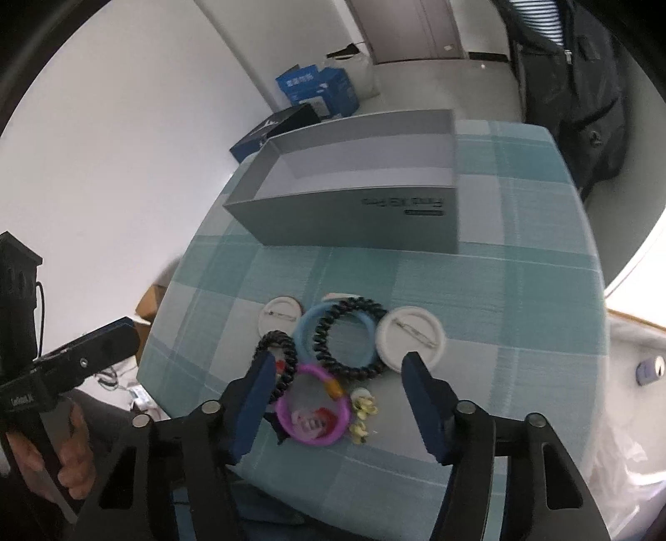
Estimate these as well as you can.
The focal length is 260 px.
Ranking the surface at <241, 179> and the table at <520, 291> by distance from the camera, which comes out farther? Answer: surface at <241, 179>
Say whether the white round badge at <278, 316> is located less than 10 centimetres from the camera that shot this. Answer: no
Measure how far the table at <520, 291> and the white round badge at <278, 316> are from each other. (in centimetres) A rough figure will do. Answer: 18
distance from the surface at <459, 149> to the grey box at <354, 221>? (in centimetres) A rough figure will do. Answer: 15
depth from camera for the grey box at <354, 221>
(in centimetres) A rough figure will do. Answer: 17
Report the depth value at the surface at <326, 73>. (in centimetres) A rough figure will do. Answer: 100
